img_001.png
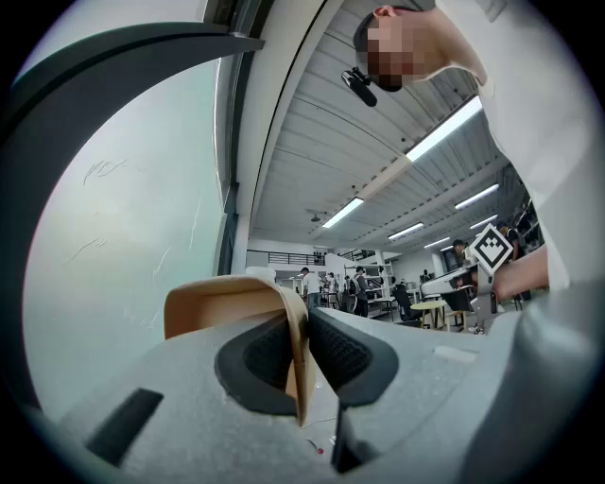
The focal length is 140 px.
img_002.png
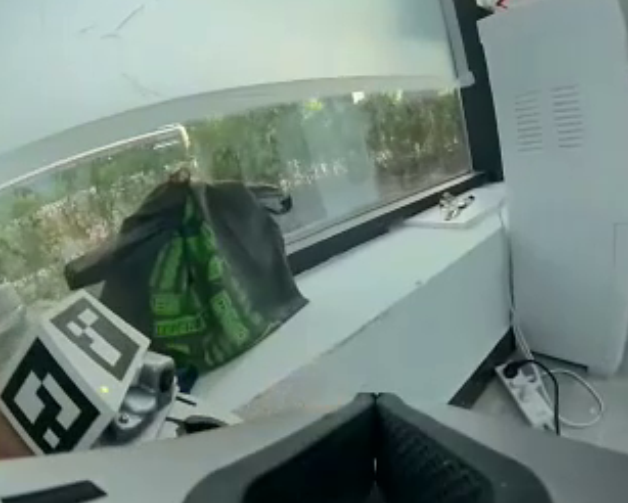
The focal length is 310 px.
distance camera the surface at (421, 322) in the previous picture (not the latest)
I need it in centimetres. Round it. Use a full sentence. The surface at (421, 322) in the previous picture (not the latest) has a depth from the camera of 118 cm.
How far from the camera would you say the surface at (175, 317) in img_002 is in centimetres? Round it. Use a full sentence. The z-distance from the camera to the surface at (175, 317) in img_002 is 41 cm.
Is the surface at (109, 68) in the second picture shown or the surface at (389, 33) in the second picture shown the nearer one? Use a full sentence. In the comparison between the surface at (109, 68) in the second picture shown and the surface at (389, 33) in the second picture shown, the closer to the camera is the surface at (109, 68) in the second picture shown.
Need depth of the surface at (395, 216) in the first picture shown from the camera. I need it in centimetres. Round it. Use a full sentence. The z-distance from the camera to the surface at (395, 216) in the first picture shown is 341 cm.
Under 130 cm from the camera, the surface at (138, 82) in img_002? Yes
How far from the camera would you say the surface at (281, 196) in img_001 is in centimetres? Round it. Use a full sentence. The estimated depth of the surface at (281, 196) in img_001 from the camera is 265 cm.
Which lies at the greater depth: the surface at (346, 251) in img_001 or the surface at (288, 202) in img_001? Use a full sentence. Comparing the surface at (346, 251) in img_001 with the surface at (288, 202) in img_001, the object at greater depth is the surface at (346, 251) in img_001.
